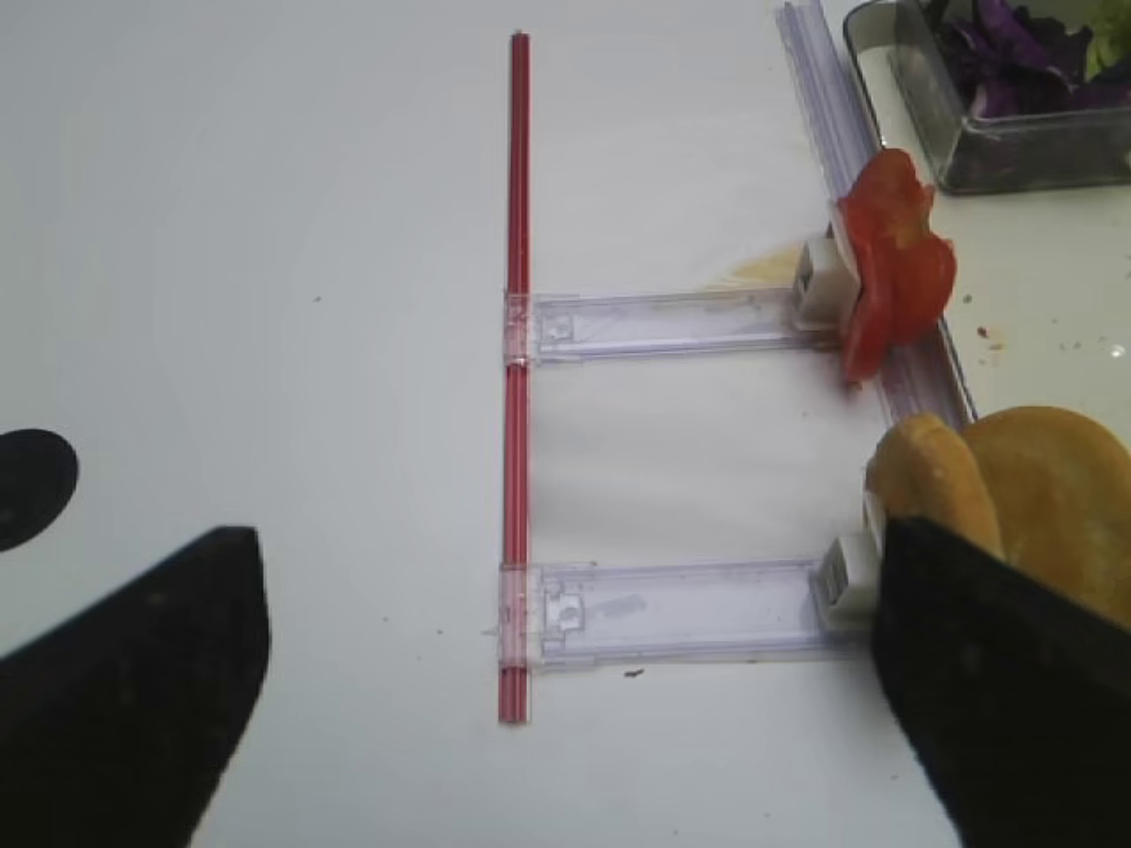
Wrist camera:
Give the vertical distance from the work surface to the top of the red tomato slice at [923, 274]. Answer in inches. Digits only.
2.2
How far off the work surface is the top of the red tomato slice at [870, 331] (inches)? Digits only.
2.0
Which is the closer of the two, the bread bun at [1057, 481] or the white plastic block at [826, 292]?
bread bun
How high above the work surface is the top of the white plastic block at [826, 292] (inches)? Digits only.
1.8
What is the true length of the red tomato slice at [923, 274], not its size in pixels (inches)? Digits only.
1.5
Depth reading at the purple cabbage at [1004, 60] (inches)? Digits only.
17.1
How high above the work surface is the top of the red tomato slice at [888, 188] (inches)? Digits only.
2.1
